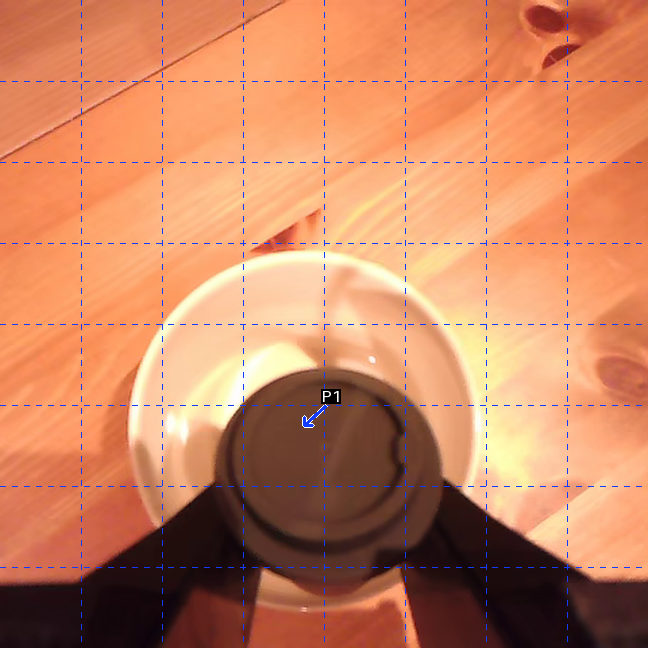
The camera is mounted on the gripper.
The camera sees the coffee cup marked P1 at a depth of 92 mm.
